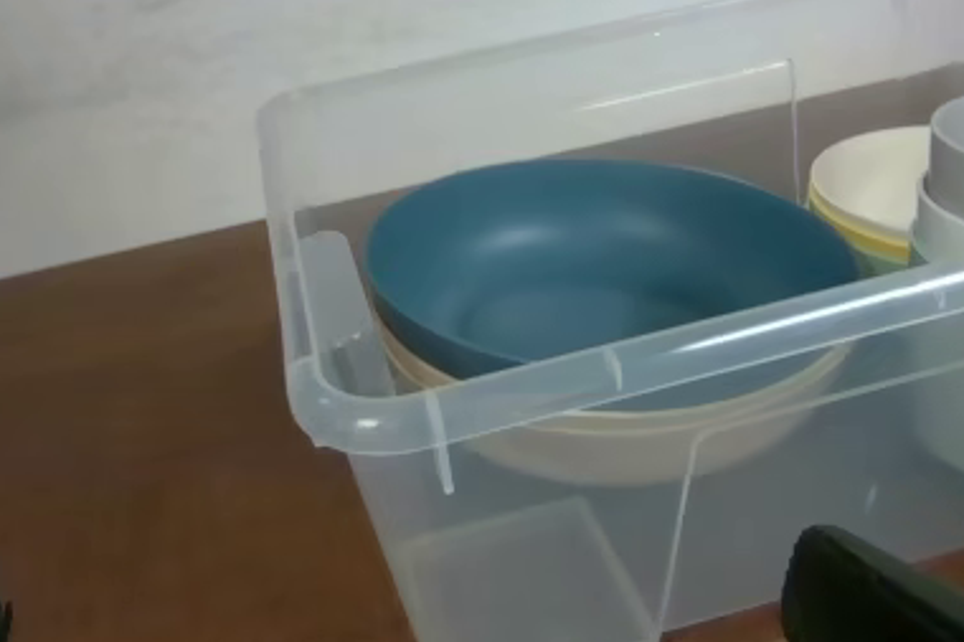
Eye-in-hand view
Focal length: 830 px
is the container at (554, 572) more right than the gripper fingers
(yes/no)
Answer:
Yes
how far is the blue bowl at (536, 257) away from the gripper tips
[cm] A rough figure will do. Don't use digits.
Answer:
Thirty-four centimetres
